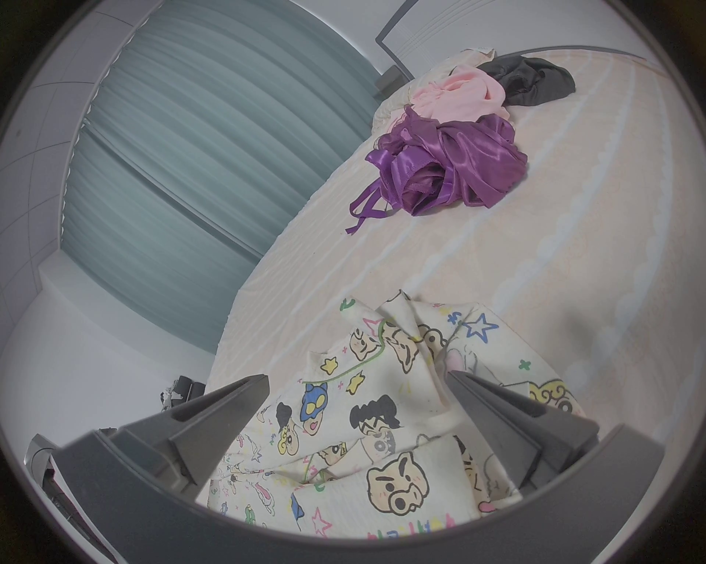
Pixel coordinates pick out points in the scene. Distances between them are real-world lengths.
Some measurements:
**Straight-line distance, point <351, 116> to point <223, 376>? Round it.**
Estimated: 174 cm.

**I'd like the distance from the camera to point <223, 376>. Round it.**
Close to 54 cm.

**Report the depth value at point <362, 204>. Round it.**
That's 39 cm.

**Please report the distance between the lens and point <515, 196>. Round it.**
15 cm, roughly.

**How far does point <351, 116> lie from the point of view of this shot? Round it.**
114 cm.

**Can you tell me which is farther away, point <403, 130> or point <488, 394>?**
Point <403, 130> is farther.

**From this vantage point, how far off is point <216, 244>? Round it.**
Estimated at 137 cm.

